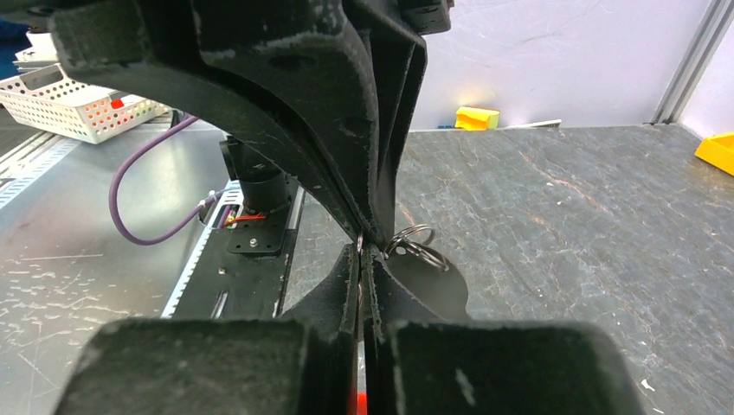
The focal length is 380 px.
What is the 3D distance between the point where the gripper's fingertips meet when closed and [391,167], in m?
0.04

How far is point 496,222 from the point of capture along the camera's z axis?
0.52 meters

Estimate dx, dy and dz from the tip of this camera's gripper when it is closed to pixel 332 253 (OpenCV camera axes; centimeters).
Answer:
(-4.0, 4.1, 33.3)

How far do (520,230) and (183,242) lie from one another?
1.493 ft

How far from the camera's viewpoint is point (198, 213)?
551 millimetres

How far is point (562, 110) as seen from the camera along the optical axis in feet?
2.57

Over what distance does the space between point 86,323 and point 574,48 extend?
2.875 feet

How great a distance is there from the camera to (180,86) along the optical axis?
0.07 meters

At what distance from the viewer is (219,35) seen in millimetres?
54

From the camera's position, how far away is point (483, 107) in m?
0.78

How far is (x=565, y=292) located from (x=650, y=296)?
0.298 ft

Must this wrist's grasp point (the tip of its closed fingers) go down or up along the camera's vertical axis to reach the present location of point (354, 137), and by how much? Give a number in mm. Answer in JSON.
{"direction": "up", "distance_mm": 35}

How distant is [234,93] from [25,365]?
466 millimetres

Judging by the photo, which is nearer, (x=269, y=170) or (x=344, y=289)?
(x=344, y=289)

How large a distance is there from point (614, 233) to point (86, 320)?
64.9cm

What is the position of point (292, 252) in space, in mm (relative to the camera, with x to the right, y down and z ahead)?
(-95, 57, 486)

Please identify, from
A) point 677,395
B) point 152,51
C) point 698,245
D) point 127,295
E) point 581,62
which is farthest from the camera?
point 581,62

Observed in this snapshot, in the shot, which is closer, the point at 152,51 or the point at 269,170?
the point at 152,51

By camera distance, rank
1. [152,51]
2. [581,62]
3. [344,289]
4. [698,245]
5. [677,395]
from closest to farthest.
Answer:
[152,51] → [344,289] → [677,395] → [698,245] → [581,62]

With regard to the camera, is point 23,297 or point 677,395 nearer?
point 677,395

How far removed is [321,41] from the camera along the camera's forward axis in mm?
51

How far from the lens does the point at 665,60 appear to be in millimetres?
715

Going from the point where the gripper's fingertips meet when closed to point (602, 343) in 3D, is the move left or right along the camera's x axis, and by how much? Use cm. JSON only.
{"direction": "right", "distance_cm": 2.3}

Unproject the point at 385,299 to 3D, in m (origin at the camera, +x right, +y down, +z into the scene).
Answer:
(0.005, 0.022, 0.091)

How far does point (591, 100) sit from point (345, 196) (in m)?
0.83

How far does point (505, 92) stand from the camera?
2.503ft

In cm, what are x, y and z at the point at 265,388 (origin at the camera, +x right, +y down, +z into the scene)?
(-0.8, 1.5, 3.0)
